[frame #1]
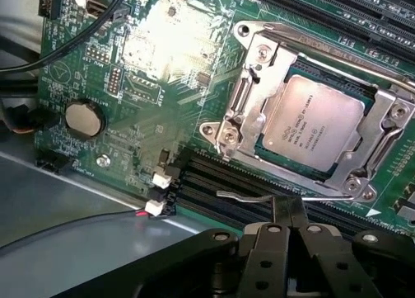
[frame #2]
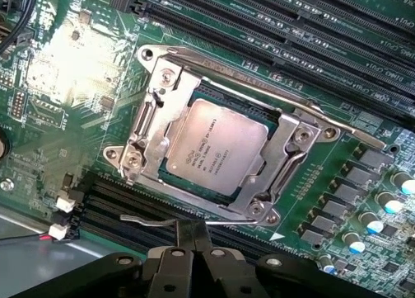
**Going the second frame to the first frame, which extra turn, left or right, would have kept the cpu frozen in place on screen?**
right

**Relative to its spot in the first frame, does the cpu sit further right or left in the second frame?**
left

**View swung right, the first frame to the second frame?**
yes

